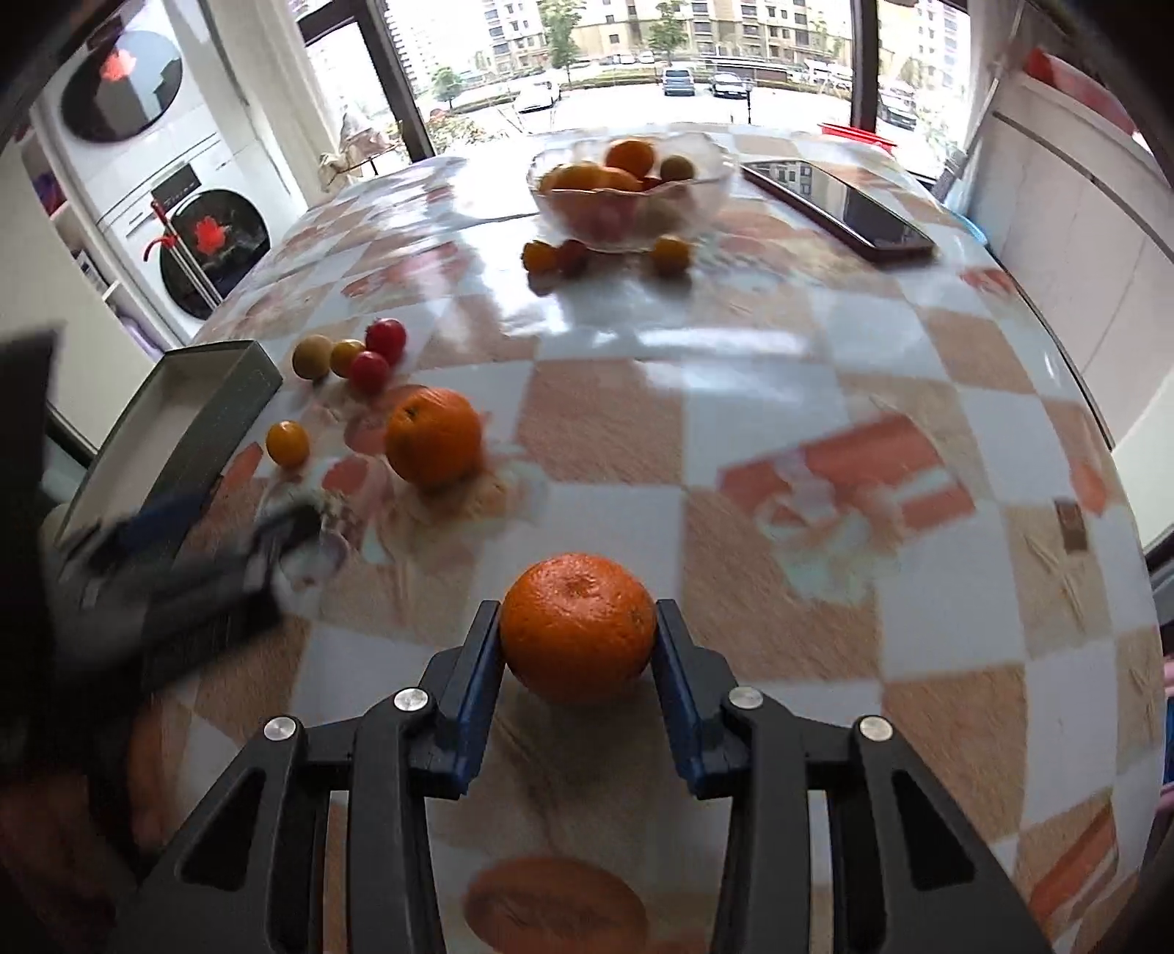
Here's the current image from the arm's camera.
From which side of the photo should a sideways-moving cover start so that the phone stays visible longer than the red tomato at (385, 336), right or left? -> left
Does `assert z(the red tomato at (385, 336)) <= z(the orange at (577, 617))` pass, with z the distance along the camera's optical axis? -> no
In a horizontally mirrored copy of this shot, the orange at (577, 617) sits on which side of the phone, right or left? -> right
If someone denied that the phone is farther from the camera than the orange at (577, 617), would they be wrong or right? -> wrong
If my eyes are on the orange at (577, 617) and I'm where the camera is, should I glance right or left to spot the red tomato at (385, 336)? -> left
